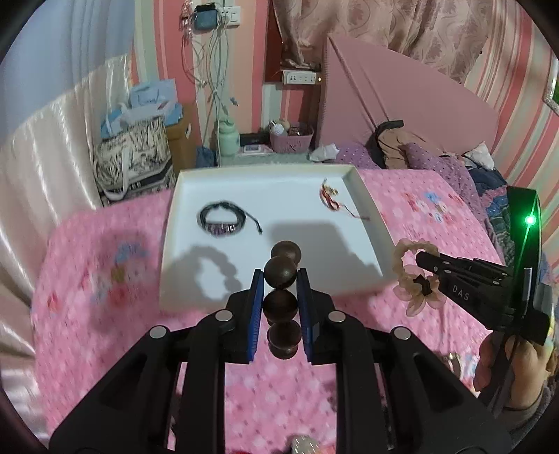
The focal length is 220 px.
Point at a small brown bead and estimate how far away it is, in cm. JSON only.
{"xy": [280, 270], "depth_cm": 11.2}
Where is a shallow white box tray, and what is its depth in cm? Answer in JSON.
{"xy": [346, 251], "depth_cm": 31.9}
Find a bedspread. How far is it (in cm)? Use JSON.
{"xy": [109, 256], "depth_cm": 26.3}
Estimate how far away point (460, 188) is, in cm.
73.0
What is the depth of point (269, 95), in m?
0.85
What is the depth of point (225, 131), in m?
0.84
